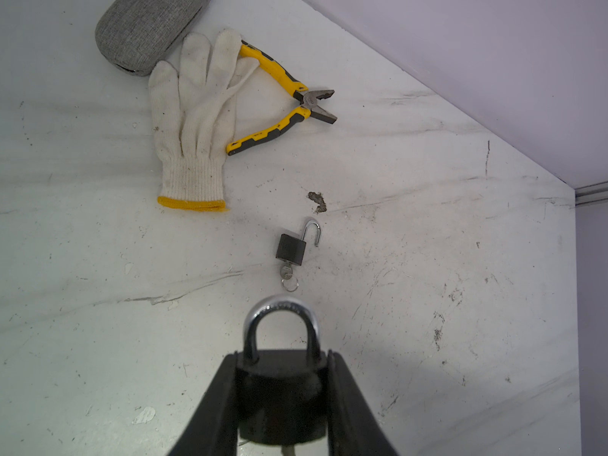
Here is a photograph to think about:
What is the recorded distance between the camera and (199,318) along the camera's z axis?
10.27 inches

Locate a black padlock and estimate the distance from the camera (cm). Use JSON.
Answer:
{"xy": [281, 388], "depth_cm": 7.9}

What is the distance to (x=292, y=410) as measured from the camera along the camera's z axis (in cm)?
7.9

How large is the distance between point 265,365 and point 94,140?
0.939ft

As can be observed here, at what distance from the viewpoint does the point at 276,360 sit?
8.8 centimetres

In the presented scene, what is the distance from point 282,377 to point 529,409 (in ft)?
1.844

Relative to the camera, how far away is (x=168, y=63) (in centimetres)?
27.8

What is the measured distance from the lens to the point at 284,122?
0.319m

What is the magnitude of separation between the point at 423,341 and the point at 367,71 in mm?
390

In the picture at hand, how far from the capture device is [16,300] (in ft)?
0.665

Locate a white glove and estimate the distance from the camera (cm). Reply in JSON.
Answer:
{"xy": [194, 118], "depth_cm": 27.1}

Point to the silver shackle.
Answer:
(281, 317)

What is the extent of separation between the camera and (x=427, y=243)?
0.410m

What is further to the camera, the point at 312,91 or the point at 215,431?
the point at 312,91

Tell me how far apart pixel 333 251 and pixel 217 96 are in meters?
0.223

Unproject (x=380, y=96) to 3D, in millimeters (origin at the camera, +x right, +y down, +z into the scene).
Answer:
(120, -196, 417)

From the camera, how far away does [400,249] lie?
38.6cm

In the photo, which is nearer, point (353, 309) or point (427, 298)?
point (353, 309)

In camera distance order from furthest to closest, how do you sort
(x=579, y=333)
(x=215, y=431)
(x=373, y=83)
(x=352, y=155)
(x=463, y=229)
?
(x=579, y=333), (x=463, y=229), (x=373, y=83), (x=352, y=155), (x=215, y=431)

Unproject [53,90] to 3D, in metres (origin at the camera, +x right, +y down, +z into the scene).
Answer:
(-0.251, -0.129, 0.236)

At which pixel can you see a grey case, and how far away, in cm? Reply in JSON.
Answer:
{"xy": [143, 27], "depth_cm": 25.1}
